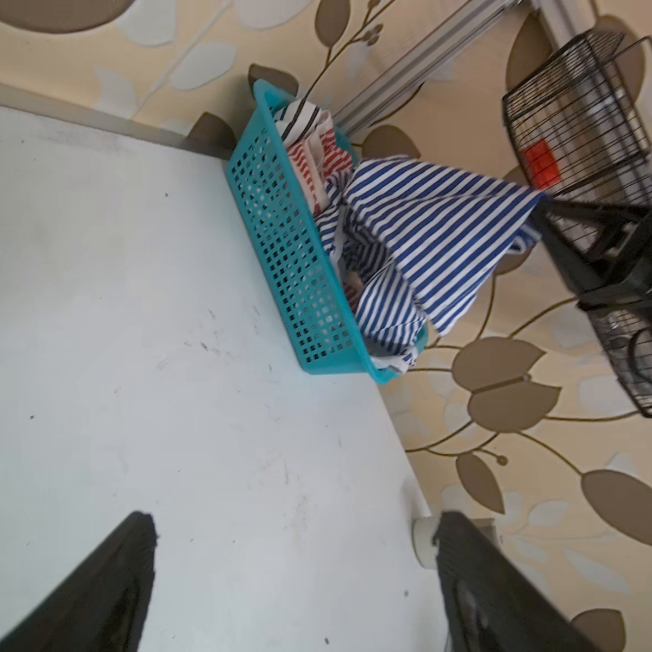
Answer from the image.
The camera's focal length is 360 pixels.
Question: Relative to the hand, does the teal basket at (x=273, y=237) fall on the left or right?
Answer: From what I can see, left.

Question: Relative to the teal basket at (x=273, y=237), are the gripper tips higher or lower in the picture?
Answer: The gripper tips are lower in the picture.

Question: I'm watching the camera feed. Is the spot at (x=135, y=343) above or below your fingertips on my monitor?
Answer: The spot at (x=135, y=343) appears above the fingertips in the camera image.

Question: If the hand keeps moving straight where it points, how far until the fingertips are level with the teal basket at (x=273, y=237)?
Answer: 0.375 meters or so.

